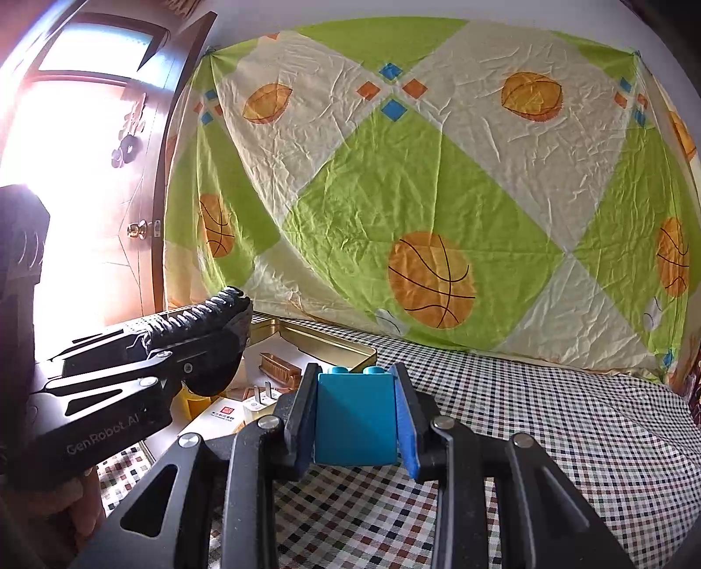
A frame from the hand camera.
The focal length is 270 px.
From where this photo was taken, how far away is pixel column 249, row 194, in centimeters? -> roughly 55.0 centimeters
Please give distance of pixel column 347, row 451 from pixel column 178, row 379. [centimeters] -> roughly 8.2 centimeters
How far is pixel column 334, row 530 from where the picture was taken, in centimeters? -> roughly 13.6 centimeters
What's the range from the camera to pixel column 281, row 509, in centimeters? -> roughly 14.9 centimeters
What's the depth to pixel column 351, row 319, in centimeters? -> roughly 53.6 centimeters
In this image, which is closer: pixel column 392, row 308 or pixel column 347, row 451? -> pixel column 347, row 451
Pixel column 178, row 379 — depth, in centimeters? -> roughly 10.2 centimeters
